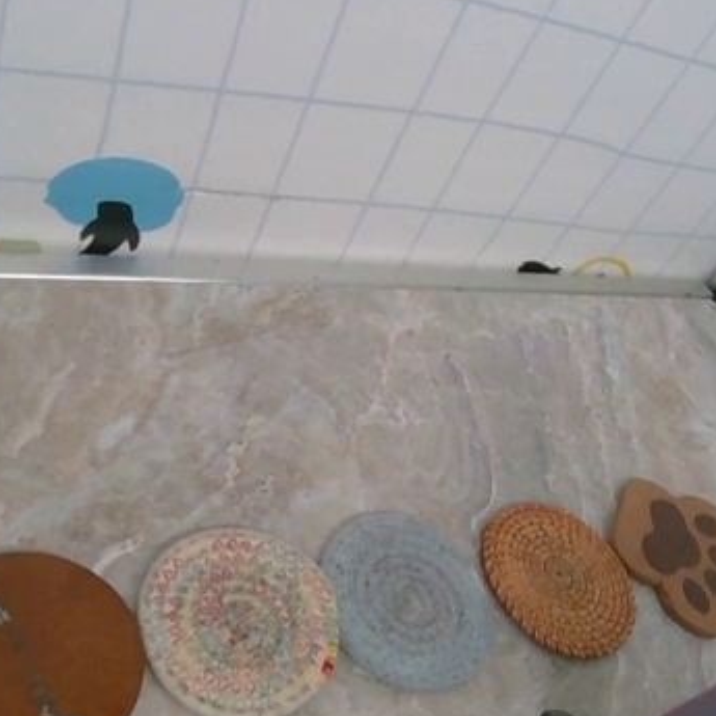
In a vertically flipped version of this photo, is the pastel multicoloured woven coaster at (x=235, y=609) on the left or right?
Left
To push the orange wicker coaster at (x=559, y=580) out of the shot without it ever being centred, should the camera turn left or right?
Left
